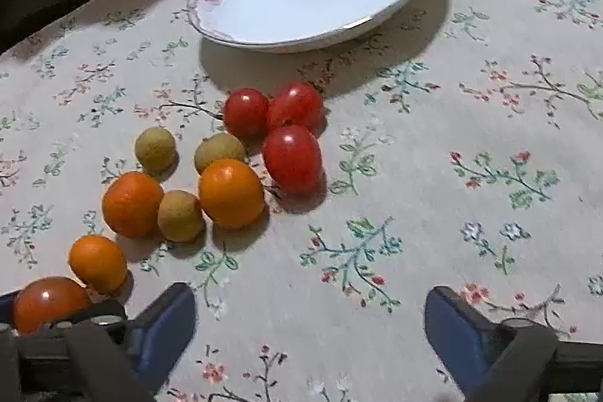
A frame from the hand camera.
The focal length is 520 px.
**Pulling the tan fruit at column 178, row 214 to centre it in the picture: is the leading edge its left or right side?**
Right.

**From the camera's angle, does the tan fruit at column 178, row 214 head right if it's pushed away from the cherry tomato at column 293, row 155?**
No.

